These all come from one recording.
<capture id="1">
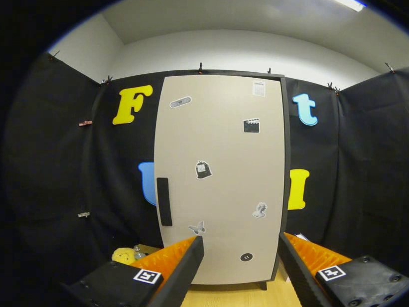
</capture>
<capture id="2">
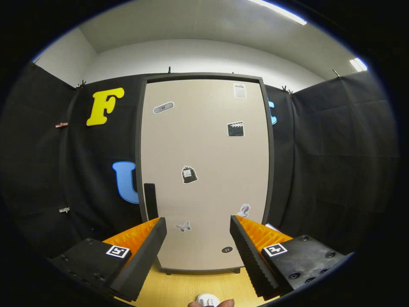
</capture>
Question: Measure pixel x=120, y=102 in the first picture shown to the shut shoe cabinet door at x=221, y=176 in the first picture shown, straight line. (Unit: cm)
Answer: ~94.4 cm.

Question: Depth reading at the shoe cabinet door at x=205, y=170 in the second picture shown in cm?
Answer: ~32.4 cm.

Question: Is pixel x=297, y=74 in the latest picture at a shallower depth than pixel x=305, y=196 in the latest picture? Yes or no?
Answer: No.

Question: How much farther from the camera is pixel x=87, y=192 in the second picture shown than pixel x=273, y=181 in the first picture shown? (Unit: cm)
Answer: 26.6 cm.

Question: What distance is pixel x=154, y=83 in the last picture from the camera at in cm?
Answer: ~33.0 cm.

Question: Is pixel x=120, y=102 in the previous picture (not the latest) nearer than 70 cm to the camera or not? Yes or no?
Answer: No.

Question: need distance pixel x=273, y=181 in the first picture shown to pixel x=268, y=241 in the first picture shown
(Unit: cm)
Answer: ~19.6 cm.

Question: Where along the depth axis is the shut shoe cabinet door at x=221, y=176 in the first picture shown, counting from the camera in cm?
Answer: ~38.3 cm.

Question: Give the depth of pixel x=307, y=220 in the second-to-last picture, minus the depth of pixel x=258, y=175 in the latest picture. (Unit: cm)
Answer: 46.4 cm.

